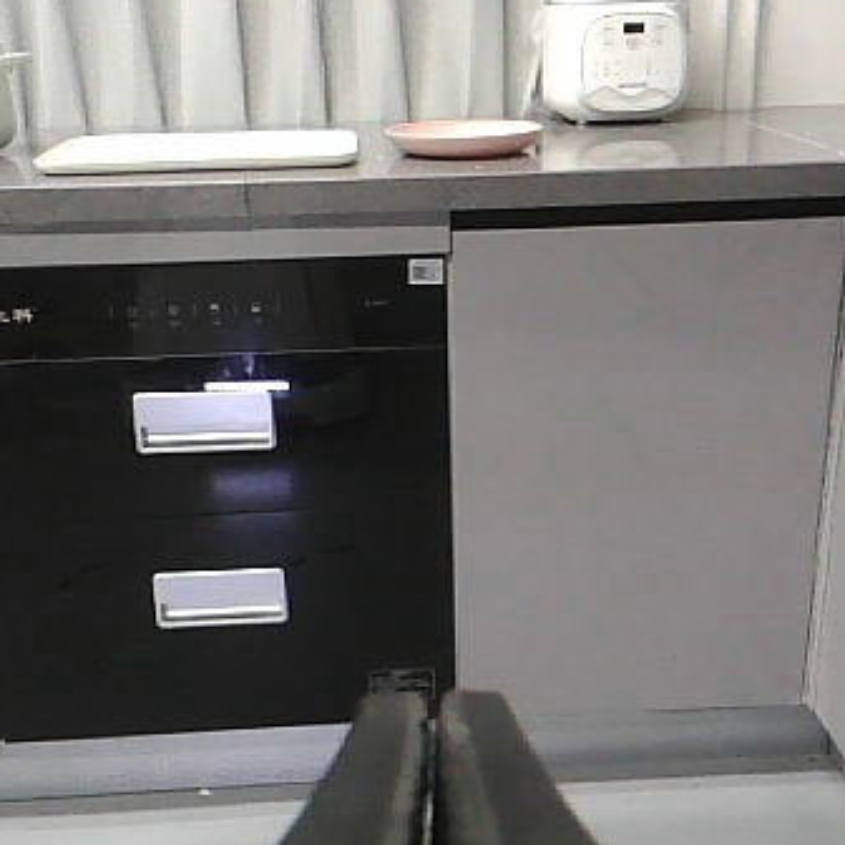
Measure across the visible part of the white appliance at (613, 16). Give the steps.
Real span ≈ 19.8 cm
Opposite edges: (544, 16), (685, 16)
Span in pixels = 685 − 544 = 141 px
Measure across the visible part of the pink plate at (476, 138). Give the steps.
Real span ≈ 18.3 cm
Opposite edges: (388, 138), (539, 138)
Span in pixels = 539 − 388 = 151 px
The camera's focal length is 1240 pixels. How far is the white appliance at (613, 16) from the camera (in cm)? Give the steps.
Depth = focal length × real span ÷ span in pixels = 1240 × 19.8 ÷ 141 = 174.1 cm
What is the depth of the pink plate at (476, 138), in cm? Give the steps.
Depth = focal length × real span ÷ span in pixels = 1240 × 18.3 ÷ 151 = 150.3 cm
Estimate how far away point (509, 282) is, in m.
1.435
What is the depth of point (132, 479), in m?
1.511
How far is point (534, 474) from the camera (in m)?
1.531
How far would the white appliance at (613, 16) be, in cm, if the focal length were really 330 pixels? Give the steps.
Depth = focal length × real span ÷ span in pixels = 330 × 19.8 ÷ 141 = 46.3 cm
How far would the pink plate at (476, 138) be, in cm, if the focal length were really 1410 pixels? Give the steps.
Depth = focal length × real span ÷ span in pixels = 1410 × 18.3 ÷ 151 = 170.9 cm
